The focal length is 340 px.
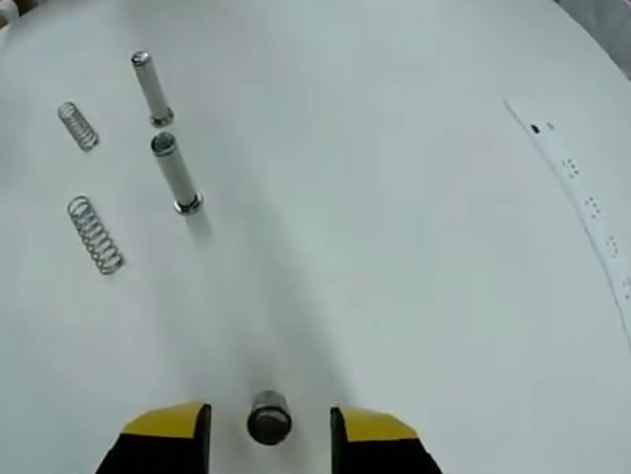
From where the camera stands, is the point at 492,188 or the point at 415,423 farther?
the point at 492,188

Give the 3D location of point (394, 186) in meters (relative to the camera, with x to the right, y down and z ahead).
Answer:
(0.051, -0.032, 0.212)

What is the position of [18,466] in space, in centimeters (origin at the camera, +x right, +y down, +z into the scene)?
(-17.3, 13.8, 10.7)

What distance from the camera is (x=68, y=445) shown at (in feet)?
0.402

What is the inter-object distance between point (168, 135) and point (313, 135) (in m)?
0.106

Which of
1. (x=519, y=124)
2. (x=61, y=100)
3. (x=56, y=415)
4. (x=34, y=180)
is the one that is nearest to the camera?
(x=56, y=415)

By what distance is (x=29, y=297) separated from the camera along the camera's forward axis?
0.493 ft

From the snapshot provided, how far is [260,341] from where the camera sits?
0.539 ft

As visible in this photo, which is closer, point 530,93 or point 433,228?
point 433,228

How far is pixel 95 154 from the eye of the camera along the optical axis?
0.633 ft

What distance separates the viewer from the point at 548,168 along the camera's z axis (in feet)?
0.819

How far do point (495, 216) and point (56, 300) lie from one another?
29.0 centimetres

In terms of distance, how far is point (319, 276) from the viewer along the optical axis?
182mm

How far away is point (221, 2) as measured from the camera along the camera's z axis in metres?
0.278

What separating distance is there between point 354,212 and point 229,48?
0.176m

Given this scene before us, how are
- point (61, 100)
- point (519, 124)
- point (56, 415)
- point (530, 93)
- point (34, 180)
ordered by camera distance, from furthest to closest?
point (530, 93)
point (519, 124)
point (61, 100)
point (34, 180)
point (56, 415)

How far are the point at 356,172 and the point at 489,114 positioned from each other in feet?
0.508

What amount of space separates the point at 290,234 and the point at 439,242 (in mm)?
92

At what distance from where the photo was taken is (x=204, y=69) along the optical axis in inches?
9.17

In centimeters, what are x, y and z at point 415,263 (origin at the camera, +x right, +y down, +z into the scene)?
(5.9, 1.5, 19.3)

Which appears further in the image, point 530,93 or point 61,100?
point 530,93

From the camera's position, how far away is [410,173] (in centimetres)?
21.8

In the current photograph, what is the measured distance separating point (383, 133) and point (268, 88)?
88 mm
